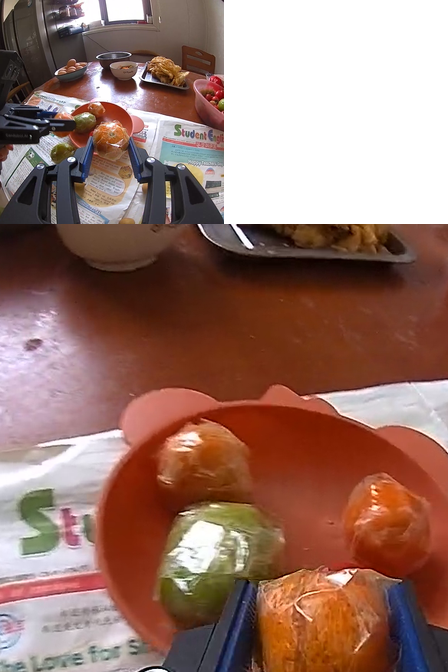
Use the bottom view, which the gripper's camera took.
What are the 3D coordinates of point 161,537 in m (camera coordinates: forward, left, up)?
(0.191, 0.027, -0.036)

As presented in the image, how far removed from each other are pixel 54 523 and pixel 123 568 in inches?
1.92

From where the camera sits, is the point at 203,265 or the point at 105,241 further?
the point at 203,265

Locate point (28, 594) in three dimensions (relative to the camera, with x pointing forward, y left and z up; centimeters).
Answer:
(17.6, 8.2, -5.7)

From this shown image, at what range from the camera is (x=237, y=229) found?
416 mm

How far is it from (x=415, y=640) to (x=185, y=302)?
288 millimetres

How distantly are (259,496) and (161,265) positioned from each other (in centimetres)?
23.0

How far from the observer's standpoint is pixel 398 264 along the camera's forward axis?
418 mm

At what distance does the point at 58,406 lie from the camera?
0.25 m

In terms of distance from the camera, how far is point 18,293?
1.045 ft

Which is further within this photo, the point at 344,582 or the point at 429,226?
the point at 429,226

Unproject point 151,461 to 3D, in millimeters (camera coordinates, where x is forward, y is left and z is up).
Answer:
(202, 31, -6)

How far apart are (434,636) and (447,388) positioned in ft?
0.80

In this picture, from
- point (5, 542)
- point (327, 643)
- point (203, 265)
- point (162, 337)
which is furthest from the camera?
point (203, 265)

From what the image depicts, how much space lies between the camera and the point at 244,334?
1.010 feet

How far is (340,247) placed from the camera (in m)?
0.40

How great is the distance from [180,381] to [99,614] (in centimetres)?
14.3

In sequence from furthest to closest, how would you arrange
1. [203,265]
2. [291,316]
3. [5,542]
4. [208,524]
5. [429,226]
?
[429,226] > [203,265] > [291,316] > [5,542] > [208,524]

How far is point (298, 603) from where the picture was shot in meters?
0.10

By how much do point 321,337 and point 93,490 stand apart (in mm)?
190

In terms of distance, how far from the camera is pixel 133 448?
19.8 cm

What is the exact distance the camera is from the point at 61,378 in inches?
10.39

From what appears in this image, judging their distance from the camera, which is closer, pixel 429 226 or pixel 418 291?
pixel 418 291
